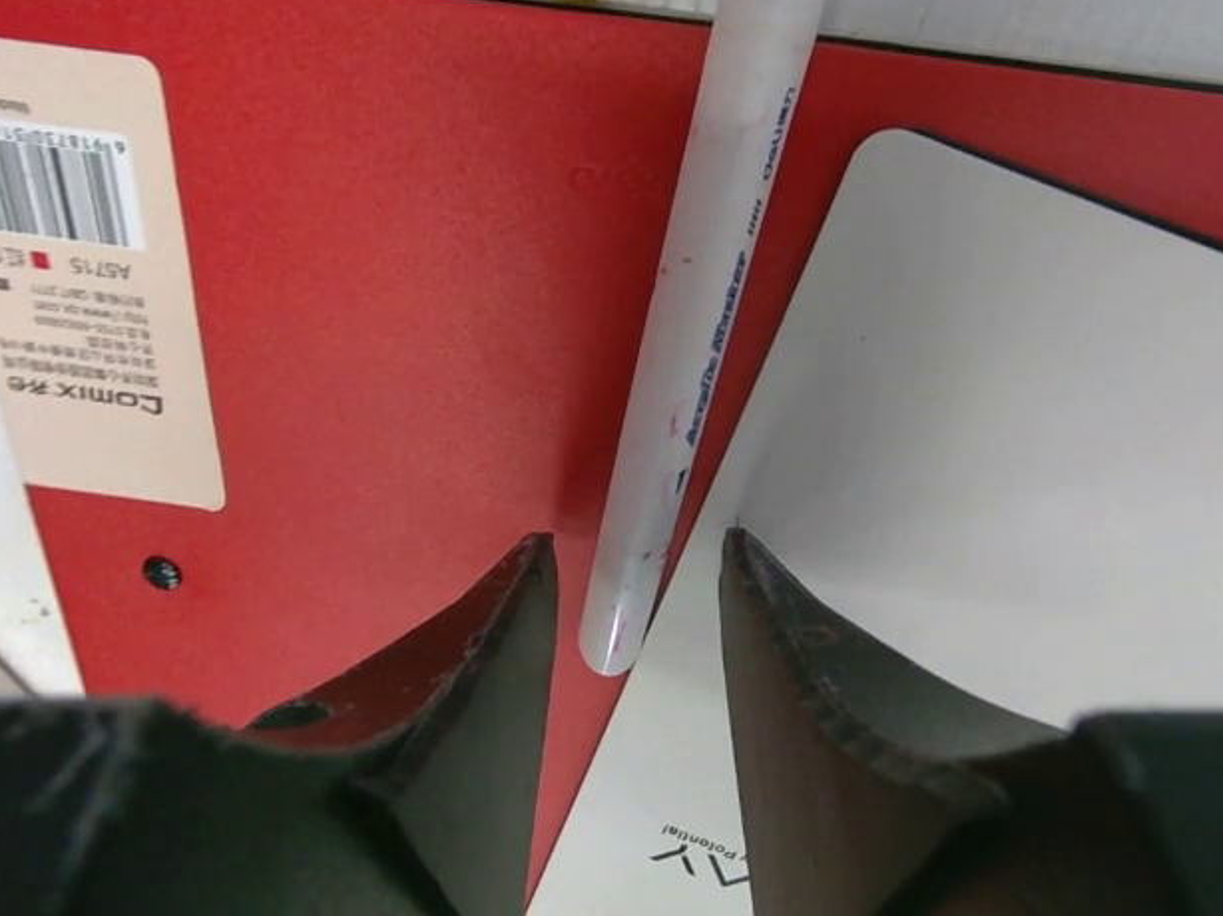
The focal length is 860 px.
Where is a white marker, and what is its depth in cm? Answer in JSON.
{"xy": [739, 164], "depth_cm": 11.6}
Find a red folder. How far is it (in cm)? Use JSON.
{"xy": [429, 138], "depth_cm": 12.4}
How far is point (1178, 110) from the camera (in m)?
0.113
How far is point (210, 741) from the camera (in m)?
0.036
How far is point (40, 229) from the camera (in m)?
0.137
